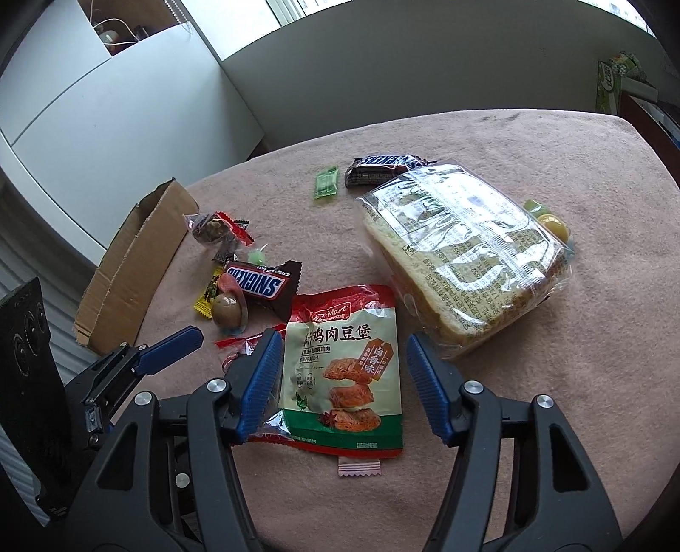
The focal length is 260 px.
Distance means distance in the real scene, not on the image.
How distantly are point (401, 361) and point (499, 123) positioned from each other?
255 millimetres

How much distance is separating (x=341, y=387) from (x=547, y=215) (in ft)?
0.538

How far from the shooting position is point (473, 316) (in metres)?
0.101

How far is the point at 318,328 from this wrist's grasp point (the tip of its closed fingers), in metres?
0.024

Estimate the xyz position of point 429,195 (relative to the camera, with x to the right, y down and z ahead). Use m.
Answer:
(0.050, -0.041, 0.139)

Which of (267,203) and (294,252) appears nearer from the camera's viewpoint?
(294,252)

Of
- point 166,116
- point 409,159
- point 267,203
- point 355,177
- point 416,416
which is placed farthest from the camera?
point 166,116

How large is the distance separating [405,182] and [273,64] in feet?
2.355

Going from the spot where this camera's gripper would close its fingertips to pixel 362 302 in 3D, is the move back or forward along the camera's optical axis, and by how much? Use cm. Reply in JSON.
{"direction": "forward", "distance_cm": 2.3}

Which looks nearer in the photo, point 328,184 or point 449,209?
point 449,209

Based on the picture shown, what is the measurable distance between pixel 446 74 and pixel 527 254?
672 mm

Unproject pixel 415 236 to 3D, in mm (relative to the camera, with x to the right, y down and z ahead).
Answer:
(37, -16, 128)

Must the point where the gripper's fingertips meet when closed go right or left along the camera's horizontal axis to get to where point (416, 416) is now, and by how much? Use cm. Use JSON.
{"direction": "right", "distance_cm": 3.7}

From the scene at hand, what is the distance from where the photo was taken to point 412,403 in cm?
11.8

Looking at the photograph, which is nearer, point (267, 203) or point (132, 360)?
point (132, 360)

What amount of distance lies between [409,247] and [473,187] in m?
0.059

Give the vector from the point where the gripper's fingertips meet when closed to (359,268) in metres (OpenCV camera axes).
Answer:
(0.011, -0.036, 0.050)

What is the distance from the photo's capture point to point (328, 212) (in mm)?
224

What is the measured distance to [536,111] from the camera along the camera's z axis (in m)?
0.199

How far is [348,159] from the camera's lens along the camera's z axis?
260mm

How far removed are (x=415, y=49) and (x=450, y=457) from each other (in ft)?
2.495

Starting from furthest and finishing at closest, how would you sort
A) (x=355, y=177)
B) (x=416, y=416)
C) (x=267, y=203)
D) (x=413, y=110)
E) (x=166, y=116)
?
(x=413, y=110) > (x=166, y=116) > (x=267, y=203) > (x=355, y=177) > (x=416, y=416)

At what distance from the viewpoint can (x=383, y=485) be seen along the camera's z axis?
96 millimetres

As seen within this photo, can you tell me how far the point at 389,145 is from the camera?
9.83 inches

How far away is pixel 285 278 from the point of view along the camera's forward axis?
180 mm

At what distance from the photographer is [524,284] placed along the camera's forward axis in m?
0.097

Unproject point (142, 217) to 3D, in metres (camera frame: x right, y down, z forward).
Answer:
(-0.366, -0.093, 0.374)
